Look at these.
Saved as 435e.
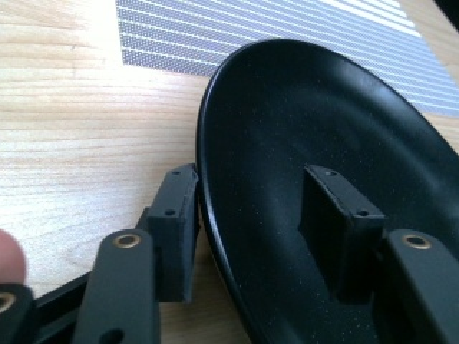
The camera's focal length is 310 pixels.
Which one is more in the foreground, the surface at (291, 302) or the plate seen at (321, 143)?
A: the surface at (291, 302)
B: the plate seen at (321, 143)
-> A
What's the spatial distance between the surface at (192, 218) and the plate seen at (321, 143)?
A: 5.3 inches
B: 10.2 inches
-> A
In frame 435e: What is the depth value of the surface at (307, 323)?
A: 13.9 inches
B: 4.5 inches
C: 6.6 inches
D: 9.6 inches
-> B
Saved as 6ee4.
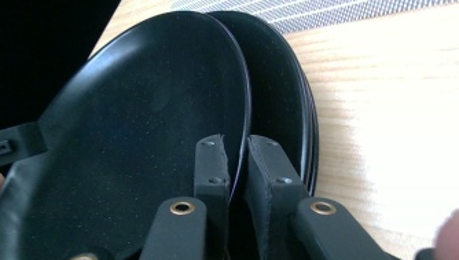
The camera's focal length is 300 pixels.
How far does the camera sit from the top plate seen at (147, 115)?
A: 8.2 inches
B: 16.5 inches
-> A
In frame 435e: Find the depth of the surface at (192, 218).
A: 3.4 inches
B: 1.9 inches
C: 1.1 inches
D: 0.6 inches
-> A
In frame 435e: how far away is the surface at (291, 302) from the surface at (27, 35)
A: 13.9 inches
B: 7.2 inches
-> B
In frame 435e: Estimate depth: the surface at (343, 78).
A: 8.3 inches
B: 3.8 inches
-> A
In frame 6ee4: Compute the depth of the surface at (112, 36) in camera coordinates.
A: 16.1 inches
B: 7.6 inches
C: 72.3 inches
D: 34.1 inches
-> A
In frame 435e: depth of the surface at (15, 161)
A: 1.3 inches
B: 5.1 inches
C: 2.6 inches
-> B
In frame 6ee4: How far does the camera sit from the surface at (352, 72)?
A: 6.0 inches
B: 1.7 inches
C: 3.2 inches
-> A
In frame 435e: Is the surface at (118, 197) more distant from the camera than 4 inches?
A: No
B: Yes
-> B
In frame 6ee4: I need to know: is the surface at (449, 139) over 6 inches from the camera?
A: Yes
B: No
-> B
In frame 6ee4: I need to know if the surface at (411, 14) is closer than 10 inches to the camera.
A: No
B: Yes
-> B
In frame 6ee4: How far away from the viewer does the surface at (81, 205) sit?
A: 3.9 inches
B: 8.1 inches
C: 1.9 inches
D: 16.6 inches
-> B
